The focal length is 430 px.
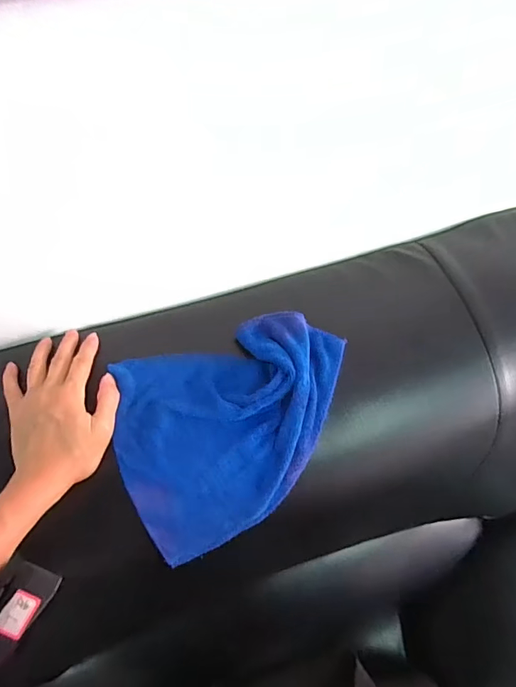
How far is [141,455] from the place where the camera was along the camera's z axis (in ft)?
1.274

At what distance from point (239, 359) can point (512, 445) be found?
323 mm

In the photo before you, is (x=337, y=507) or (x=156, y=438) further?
(x=337, y=507)

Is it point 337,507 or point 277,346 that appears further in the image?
point 337,507

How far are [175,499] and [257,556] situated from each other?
34.2cm

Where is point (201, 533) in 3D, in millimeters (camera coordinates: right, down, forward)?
(-51, 173, 395)

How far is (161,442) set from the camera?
0.391 meters

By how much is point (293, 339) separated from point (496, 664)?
676 mm

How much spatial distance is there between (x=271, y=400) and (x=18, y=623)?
242 mm

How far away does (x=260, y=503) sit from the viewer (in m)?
0.388

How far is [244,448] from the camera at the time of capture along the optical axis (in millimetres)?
388

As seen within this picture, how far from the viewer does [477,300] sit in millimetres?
458

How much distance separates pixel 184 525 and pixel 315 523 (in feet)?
0.966

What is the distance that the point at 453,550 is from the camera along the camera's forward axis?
713 mm

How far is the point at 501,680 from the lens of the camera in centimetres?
67.8

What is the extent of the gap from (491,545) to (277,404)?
1.972ft

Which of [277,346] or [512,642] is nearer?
[277,346]

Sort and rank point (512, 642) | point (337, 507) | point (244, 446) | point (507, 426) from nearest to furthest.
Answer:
point (244, 446) < point (507, 426) < point (337, 507) < point (512, 642)

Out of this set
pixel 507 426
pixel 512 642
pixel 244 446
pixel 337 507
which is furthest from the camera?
pixel 512 642

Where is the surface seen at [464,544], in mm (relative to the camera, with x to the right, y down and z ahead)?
(339, 330, 712)

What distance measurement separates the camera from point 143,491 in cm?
38.2

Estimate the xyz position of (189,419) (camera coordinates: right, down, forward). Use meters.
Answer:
(-0.062, 0.069, 0.395)

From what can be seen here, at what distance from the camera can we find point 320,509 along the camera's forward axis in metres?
0.622
